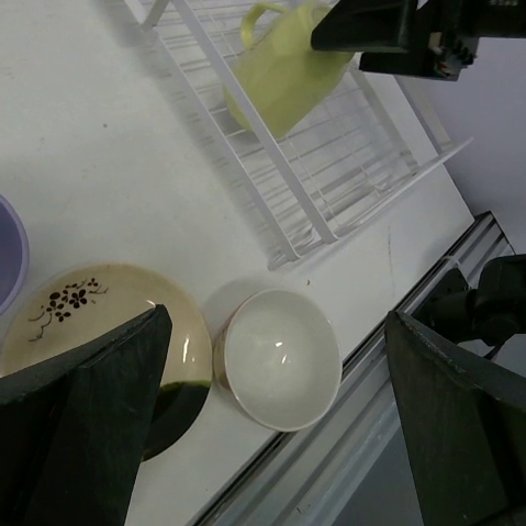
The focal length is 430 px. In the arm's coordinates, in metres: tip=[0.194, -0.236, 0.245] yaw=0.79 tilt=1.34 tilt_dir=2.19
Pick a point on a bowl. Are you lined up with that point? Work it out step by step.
Bowl: at (278, 362)
Where the gripper would land if lowered vertically: (104, 384)
Offset right in the image: about 0.156 m
Offset up in the image: about 0.034 m
Image right, in the arm's axes = (cos(yaw), sin(yaw)) = (cos(0.79), sin(0.79)) = (0.704, 0.710)
Image up, in the arm's axes = (-sin(yaw), cos(yaw)) = (-0.710, 0.704)
Move = offset right * image right + offset up * image up = 0.156 * (0.704, 0.710) + 0.034 * (-0.710, 0.704) = (0.086, 0.135) m
Goal = tip + move = (0.194, -0.236) + (0.086, 0.135) = (0.280, -0.101) m
Length of the move = sqrt(0.086^2 + 0.135^2) = 0.160 m
Lined up (within 0.02 m)? 0.160 >= 0.02, so no
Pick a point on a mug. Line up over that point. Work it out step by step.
Mug: at (286, 77)
Where the gripper would land if lowered vertically: (104, 384)
Offset right in the image: about 0.076 m
Offset up in the image: about 0.253 m
Image right, in the arm's axes = (cos(yaw), sin(yaw)) = (cos(0.79), sin(0.79)) = (0.704, 0.710)
Image up, in the arm's axes = (-sin(yaw), cos(yaw)) = (-0.710, 0.704)
Move = offset right * image right + offset up * image up = 0.076 * (0.704, 0.710) + 0.253 * (-0.710, 0.704) = (-0.126, 0.232) m
Goal = tip + move = (0.194, -0.236) + (-0.126, 0.232) = (0.068, -0.004) m
Length of the move = sqrt((-0.126)^2 + 0.232^2) = 0.264 m
Already lined up (within 0.02 m)? 0.264 >= 0.02, so no
